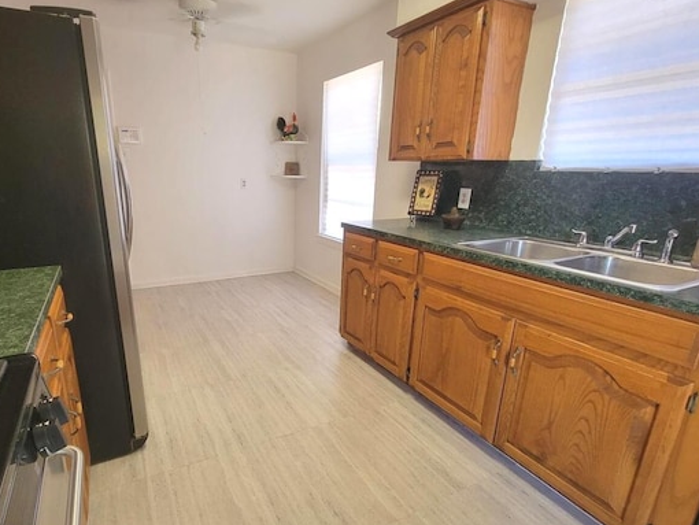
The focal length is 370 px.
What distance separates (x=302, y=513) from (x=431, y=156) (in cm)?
192

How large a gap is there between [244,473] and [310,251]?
293 cm

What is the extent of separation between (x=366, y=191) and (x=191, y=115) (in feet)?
6.60

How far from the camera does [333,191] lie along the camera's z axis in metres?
3.91

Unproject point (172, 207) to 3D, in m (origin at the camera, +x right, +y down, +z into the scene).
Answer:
(-1.93, -0.59, 3.79)

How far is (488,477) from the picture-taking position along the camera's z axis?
1.67m

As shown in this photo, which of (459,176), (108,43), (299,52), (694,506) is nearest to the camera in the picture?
(694,506)

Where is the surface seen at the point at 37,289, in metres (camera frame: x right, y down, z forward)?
(-0.98, 0.09, 1.07)

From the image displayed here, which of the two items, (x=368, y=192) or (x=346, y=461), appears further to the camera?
(x=368, y=192)

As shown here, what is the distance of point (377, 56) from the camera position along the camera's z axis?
3026 millimetres

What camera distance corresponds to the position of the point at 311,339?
2.83 meters

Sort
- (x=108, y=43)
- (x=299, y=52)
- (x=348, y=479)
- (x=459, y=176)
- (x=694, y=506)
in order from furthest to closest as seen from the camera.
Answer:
(x=299, y=52), (x=108, y=43), (x=459, y=176), (x=348, y=479), (x=694, y=506)

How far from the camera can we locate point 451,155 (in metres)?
2.12

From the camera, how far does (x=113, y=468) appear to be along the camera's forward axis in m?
1.54

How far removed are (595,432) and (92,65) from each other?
222cm

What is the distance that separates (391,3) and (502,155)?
162 centimetres

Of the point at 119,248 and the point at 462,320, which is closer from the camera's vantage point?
the point at 119,248

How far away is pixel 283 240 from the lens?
179 inches

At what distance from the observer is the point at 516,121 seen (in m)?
2.13

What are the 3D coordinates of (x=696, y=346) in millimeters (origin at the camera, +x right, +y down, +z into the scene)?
(989, 238, 1146)

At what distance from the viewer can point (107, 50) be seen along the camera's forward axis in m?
3.15

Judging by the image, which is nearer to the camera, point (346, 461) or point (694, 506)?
point (694, 506)

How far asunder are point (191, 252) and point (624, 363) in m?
3.86
